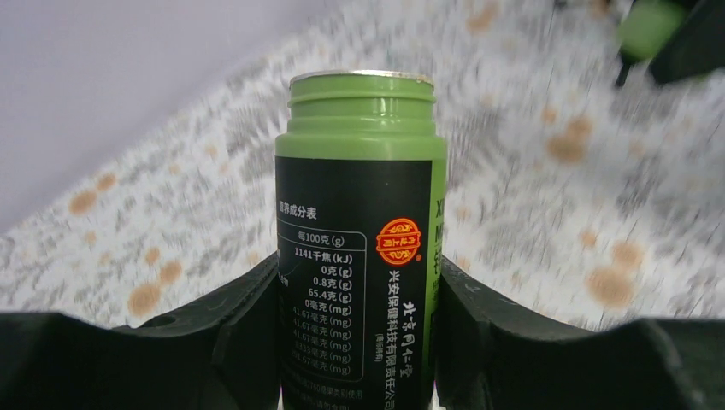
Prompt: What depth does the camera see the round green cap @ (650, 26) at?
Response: It's 6.8 inches away.

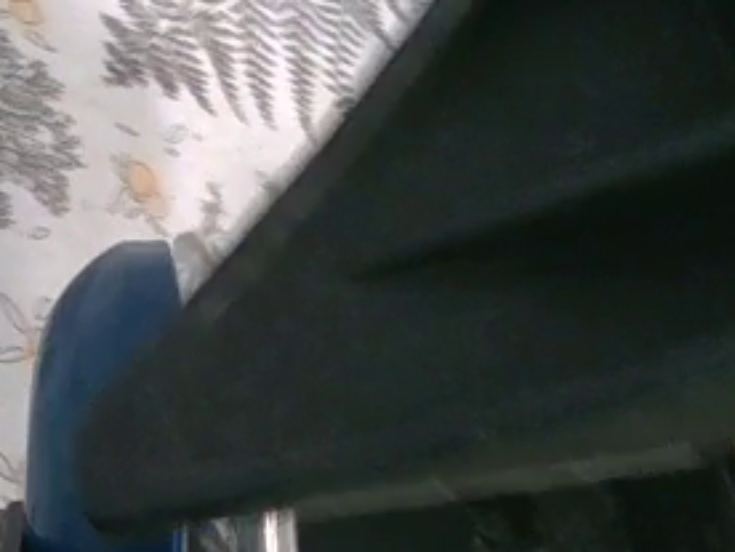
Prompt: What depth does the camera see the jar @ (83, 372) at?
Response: It's 4.8 inches away.

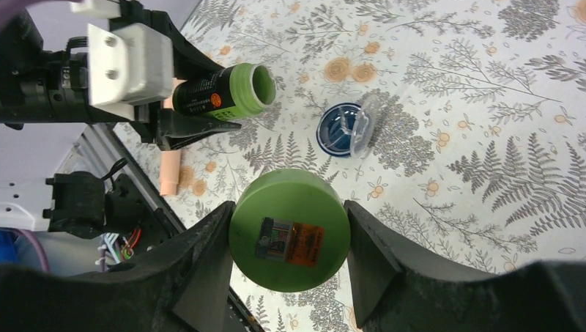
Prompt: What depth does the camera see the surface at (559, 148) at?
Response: It's 12.4 inches away.

